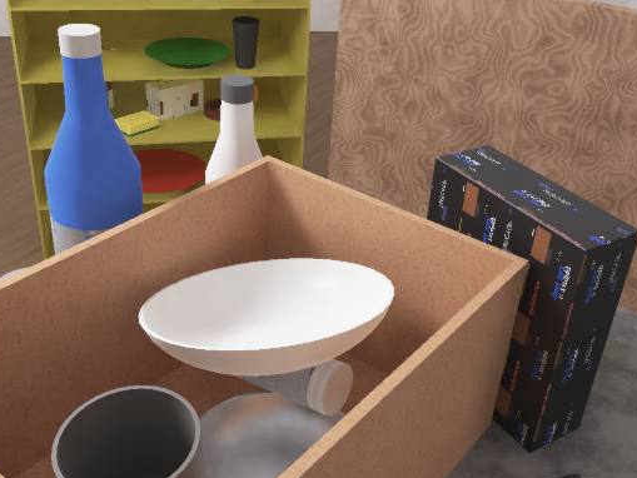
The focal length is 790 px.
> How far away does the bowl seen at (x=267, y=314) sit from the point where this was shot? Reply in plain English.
From the viewpoint of this photo, the bowl seen at (x=267, y=314) is 65.9 cm away.
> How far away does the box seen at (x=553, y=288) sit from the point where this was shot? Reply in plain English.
From the viewpoint of this photo, the box seen at (x=553, y=288) is 58.8 cm away.
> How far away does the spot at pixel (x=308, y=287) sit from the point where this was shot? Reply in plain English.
From the viewpoint of this photo, the spot at pixel (x=308, y=287) is 67.1 cm away.
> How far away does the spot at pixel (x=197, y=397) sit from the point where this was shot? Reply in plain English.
From the viewpoint of this photo, the spot at pixel (x=197, y=397) is 68.8 cm away.
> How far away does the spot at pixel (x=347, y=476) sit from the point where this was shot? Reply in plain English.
From the viewpoint of this photo, the spot at pixel (x=347, y=476) is 45.7 cm away.
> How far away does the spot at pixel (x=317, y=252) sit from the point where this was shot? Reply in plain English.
From the viewpoint of this photo, the spot at pixel (x=317, y=252) is 72.2 cm away.
